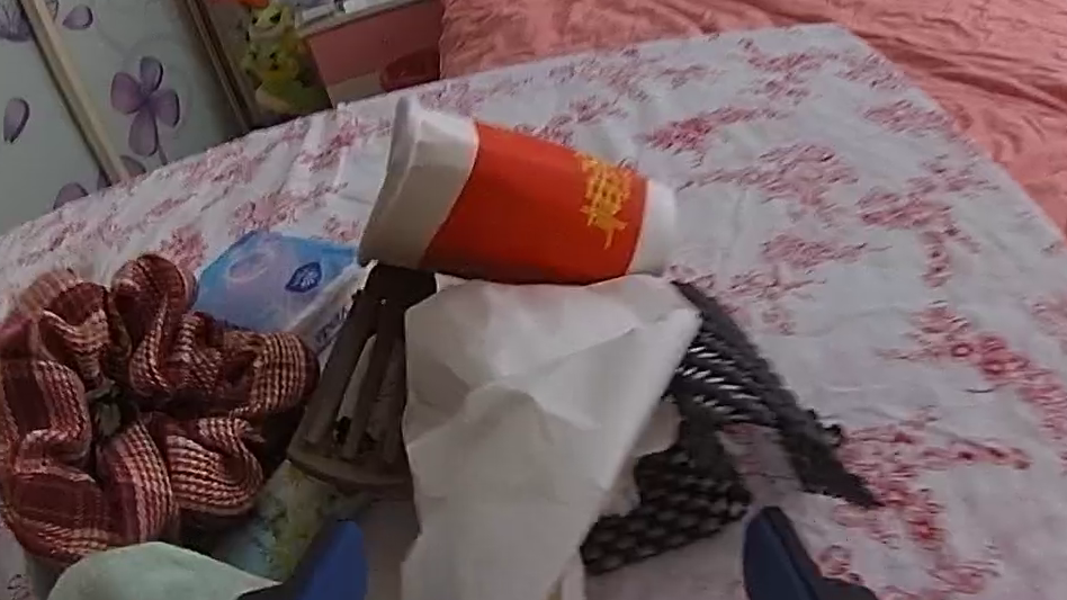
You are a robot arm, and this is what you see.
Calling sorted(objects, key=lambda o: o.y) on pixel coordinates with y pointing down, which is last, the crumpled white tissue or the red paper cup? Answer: the crumpled white tissue
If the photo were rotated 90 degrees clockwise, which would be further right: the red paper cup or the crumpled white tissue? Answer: the red paper cup
